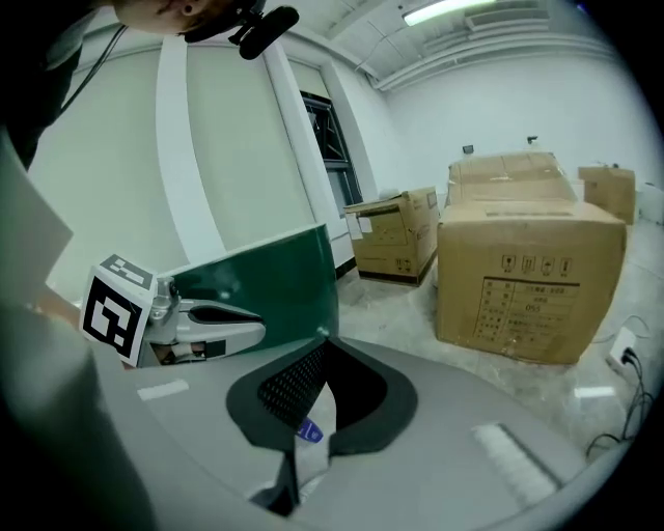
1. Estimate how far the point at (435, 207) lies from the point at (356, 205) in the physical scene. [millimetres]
645 millimetres
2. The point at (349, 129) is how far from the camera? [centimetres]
148.0 centimetres
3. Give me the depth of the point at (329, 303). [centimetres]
52.6 centimetres
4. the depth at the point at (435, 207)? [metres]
1.026 metres
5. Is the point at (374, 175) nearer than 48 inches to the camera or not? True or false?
false
